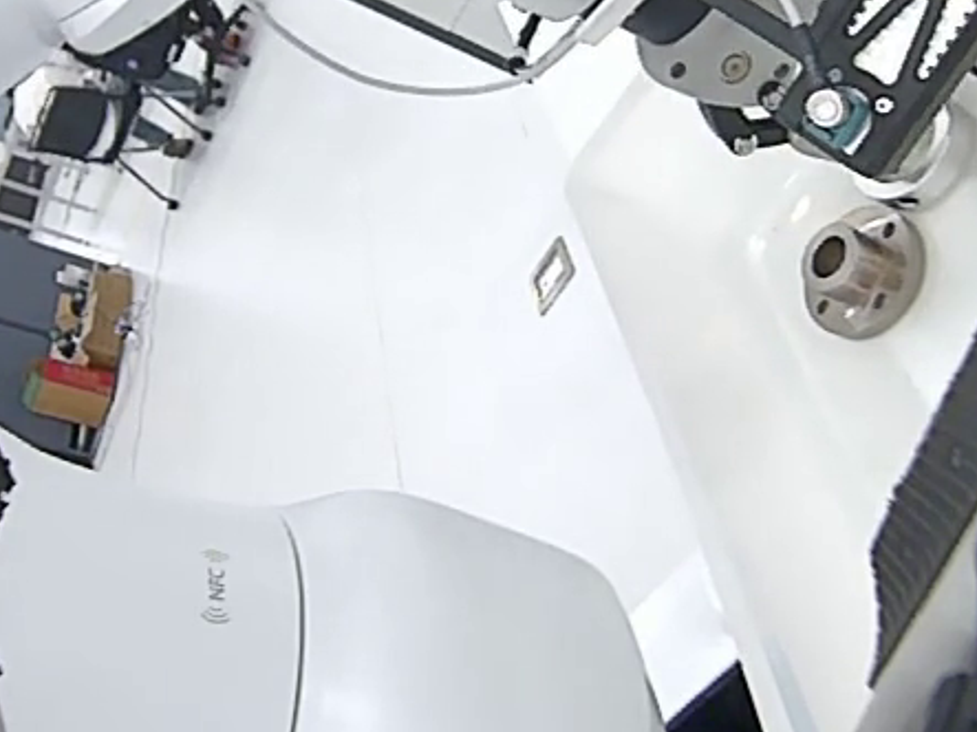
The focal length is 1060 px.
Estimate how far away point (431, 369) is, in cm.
259.5
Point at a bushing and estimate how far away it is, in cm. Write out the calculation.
Position in the image: (861, 267)
Edge pixels: (863, 210), (863, 338)
Size in the image = 338 - 210 = 128 px
Actual size ≈ 5.3 cm
Depth = focal length * actual size / size in the image = 1060 * 5.3 / 128 = 43.9 cm
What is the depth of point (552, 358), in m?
2.098
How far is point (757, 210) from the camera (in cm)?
50.7
